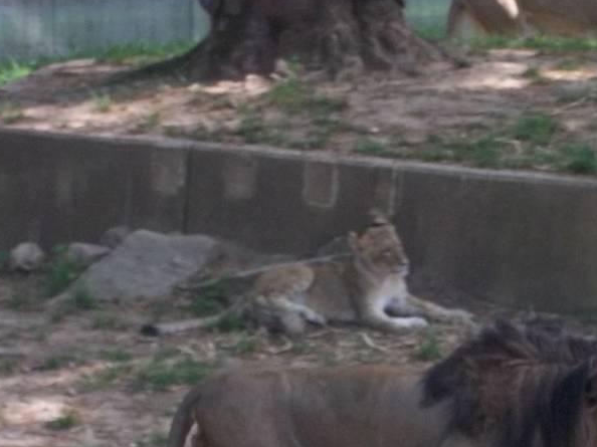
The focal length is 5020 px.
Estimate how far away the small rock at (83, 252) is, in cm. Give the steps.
Edges: (62, 249), (109, 252)
Physical span ≈ 27.6 cm
Span in the image = √((109 − 62)² + (252 − 249)²) = 47 px
Depth = focal length × physical span / span in the image = 5020 × 27.6 / 47 = 2947.9 cm
